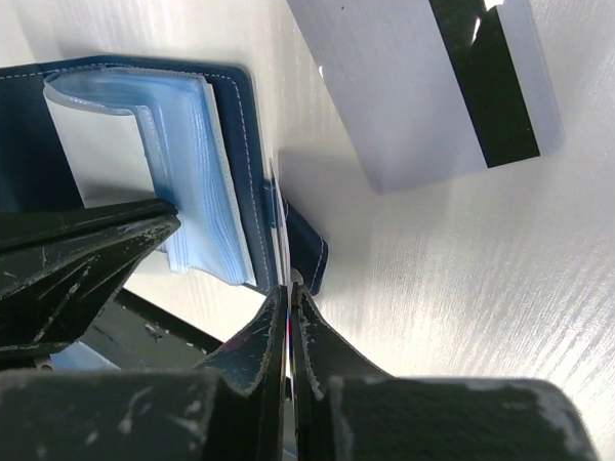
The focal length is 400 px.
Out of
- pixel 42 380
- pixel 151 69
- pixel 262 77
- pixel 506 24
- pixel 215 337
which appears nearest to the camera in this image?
pixel 42 380

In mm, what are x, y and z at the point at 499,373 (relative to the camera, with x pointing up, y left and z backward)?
(-52, -70, -145)

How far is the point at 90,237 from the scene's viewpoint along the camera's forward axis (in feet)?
0.53

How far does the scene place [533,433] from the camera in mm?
31

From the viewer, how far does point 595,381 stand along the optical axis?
4.95 inches

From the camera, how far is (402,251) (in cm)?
13.9

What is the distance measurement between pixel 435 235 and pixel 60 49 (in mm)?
180

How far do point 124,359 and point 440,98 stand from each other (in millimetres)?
371

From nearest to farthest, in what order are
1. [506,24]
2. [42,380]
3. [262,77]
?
[42,380] → [506,24] → [262,77]

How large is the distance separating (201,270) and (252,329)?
0.429 ft

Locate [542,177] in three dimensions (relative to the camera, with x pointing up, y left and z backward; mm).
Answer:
(13, -60, -102)

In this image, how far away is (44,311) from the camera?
6.66 inches

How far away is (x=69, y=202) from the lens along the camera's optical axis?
199mm

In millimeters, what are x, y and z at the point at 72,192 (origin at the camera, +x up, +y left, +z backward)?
(19, 116, -195)

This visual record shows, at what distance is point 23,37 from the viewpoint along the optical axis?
0.19 metres

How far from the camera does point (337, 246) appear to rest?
0.505ft

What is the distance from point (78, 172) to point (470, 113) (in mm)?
163

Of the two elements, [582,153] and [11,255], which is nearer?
[582,153]

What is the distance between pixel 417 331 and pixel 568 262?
6.2cm

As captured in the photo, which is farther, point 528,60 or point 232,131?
point 232,131

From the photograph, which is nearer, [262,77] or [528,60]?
[528,60]

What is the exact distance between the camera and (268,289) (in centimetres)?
18.8

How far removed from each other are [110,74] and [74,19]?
3.3 cm
